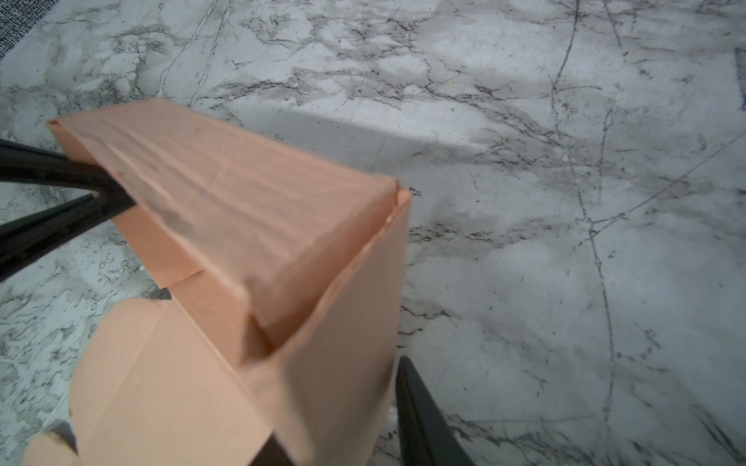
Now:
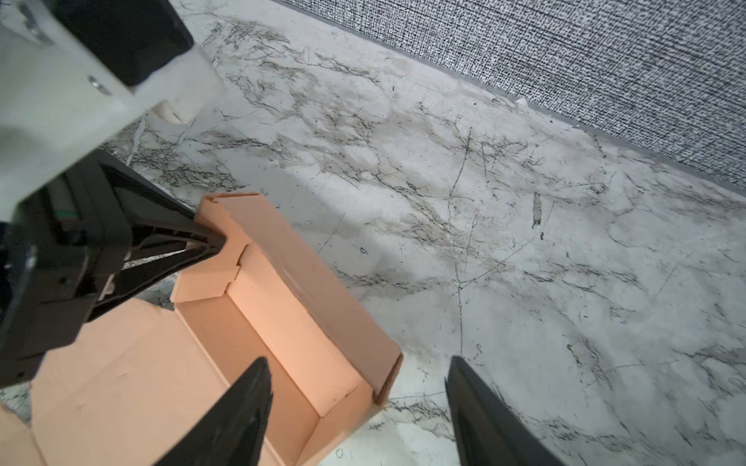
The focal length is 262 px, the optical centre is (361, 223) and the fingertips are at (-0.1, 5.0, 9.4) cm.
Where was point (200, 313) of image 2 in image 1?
[194, 294]
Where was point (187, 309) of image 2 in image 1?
[182, 293]
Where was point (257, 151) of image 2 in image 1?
[271, 93]
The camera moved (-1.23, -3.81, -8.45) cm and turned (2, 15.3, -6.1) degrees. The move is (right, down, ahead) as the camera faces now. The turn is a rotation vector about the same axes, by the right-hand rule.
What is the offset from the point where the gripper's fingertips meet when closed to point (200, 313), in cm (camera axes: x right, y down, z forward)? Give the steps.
Same point in image 1: (194, 294)
Lens distortion: small
Without the rotation = (194, 294) rotated by (-2, -15.3, 6.1) degrees = (59, 296)
Parallax in x = 59 - 200 = -141 px
Pixels from centre = 59 - 361 = -302 px
Depth = (focal length * move right - pixels from centre * move ahead) / parallax = (262 * (-1.23) - (-302) * (-8.45)) / (-141) = (-322.26 - 2551.9) / (-141) = -2874.16 / (-141) = 20.4 cm
Right of the camera ~ -12.6 cm
Down from the camera ~ 6.6 cm
From the fingertips = (right, down, depth) - fingertips = (-12.6, 6.6, 20.4) - (-0.1, 5.0, 9.4) = (-12.5, 1.6, 11.0) cm
Between the fingers? no
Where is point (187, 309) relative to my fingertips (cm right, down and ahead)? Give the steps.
Same point in image 1: (182, 293)
Lens distortion: small
Without the rotation = (182, 293) rotated by (-2, -15.3, 6.1) degrees = (40, 295)
Parallax in x = 40 - 187 = -147 px
Pixels from centre = 40 - 361 = -321 px
Depth = (focal length * move right - pixels from centre * move ahead) / parallax = (262 * (-1.23) - (-321) * (-8.45)) / (-147) = (-322.26 - 2712.45) / (-147) = -3034.71 / (-147) = 20.6 cm
Right of the camera ~ -13.7 cm
Down from the camera ~ 6.4 cm
From the fingertips = (right, down, depth) - fingertips = (-13.7, 6.4, 20.6) - (-0.1, 5.0, 9.4) = (-13.6, 1.4, 11.2) cm
Between the fingers? no
